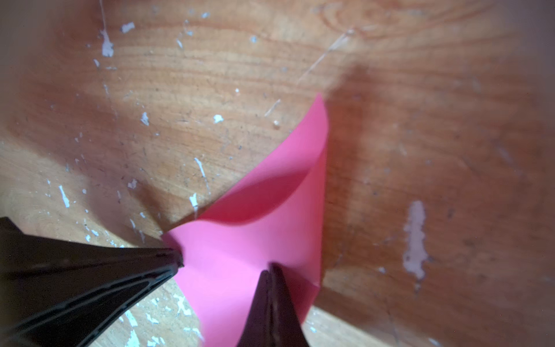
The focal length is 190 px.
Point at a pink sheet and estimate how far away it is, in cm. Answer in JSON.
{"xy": [240, 258], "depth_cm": 10.0}
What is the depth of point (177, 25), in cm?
8.9
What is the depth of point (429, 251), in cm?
6.9
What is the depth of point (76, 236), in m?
0.176
